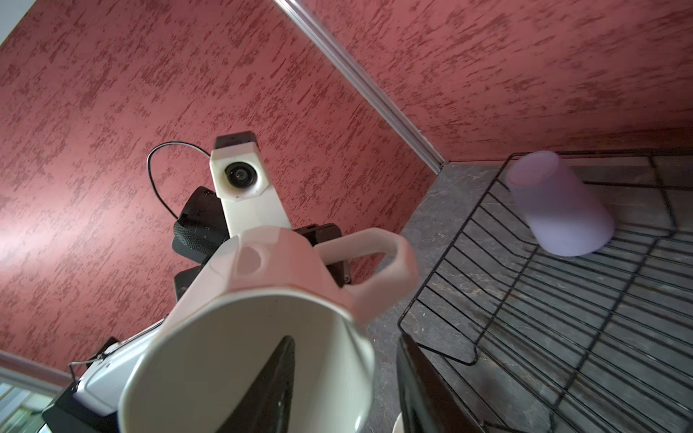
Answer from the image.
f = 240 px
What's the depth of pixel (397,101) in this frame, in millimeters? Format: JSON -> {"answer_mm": 688}
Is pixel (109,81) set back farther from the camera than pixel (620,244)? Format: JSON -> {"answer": true}
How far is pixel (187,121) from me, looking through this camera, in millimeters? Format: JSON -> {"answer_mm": 590}
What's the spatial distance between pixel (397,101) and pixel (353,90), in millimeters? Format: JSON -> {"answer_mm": 130}
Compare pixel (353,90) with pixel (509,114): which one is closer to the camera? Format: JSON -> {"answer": "pixel (509,114)"}
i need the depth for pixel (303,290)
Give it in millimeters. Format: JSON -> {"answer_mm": 81}
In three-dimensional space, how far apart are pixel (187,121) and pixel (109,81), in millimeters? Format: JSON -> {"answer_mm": 160}
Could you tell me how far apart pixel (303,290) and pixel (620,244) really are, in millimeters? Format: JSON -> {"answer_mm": 461}
